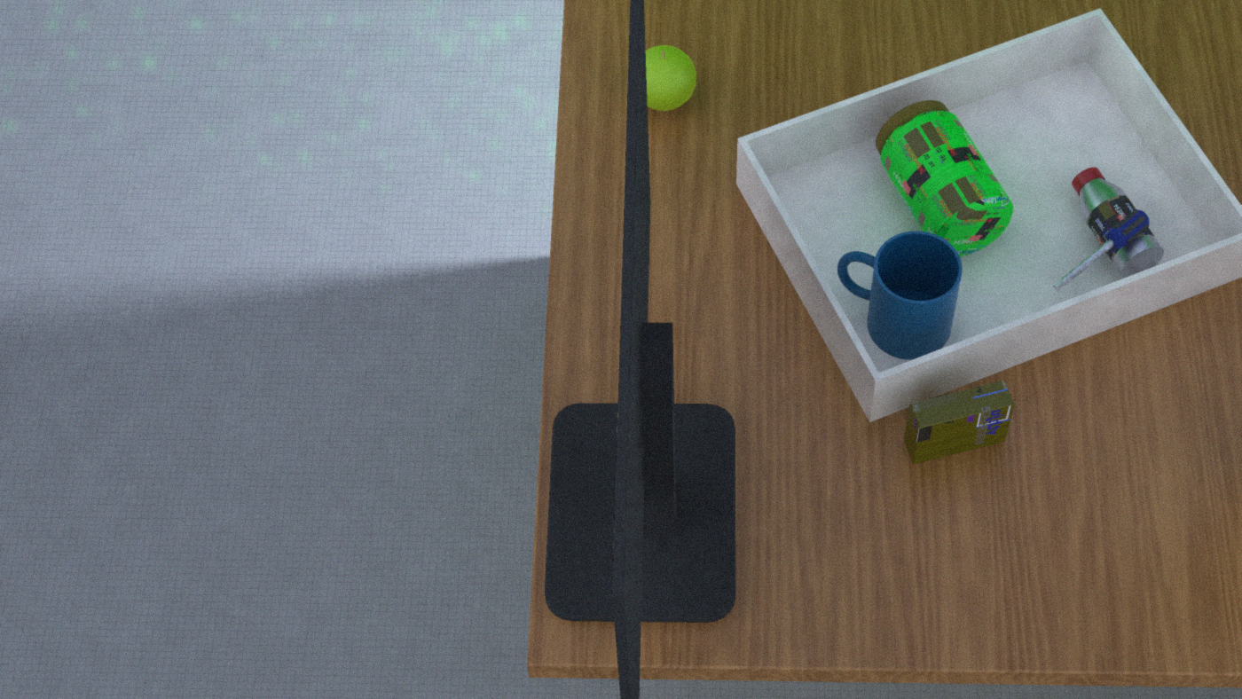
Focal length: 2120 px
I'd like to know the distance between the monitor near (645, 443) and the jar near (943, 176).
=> The distance is about 0.45 m.
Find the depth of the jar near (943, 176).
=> That's 2.01 m.
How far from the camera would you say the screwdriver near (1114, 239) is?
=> 2.00 m, roughly.
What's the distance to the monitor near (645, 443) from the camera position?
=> It's roughly 1.77 m from the lens.
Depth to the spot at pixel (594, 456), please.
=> I'd say 1.95 m.
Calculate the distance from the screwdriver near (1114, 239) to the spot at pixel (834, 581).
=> Straight line: 0.43 m.
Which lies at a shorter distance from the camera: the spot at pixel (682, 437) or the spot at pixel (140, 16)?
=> I'd say the spot at pixel (682, 437).
